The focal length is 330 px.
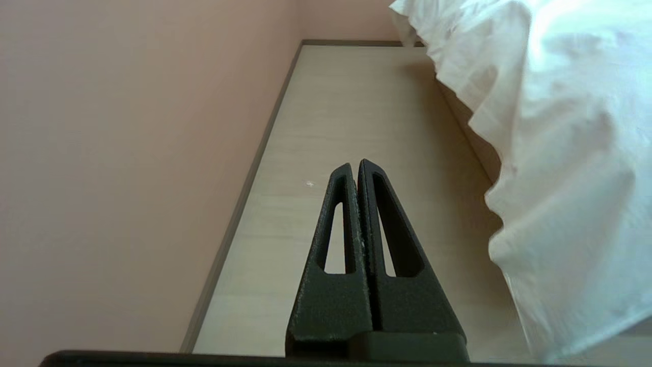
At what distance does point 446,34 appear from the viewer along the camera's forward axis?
982mm

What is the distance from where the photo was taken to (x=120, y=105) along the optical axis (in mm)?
456

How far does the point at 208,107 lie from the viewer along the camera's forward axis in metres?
0.764

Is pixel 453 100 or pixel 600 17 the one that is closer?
pixel 600 17

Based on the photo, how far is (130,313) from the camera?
19.58 inches

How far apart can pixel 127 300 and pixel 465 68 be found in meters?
0.797

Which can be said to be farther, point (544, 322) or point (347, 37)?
point (347, 37)

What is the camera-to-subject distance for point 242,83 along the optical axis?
101.5 cm

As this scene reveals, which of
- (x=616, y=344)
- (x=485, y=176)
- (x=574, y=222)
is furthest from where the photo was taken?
(x=485, y=176)

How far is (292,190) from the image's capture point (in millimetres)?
1124

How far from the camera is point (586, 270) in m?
0.440

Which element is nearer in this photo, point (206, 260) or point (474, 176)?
point (206, 260)

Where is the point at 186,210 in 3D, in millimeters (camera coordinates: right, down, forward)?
(-285, 46, 672)

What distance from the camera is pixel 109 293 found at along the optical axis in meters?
0.449

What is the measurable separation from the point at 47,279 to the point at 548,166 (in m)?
0.635

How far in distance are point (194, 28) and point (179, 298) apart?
1.799 feet

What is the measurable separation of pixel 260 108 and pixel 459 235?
816mm

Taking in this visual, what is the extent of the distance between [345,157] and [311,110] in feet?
1.410

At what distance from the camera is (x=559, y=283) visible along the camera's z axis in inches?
18.56

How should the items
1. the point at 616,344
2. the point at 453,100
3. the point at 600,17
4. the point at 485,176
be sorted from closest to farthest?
the point at 600,17
the point at 616,344
the point at 485,176
the point at 453,100

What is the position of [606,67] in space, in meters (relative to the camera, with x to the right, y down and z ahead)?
(0.365, -0.157, 0.430)

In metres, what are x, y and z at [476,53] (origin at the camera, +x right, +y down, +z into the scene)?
(0.329, -0.296, 0.729)

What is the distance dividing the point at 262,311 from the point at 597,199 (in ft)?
2.195
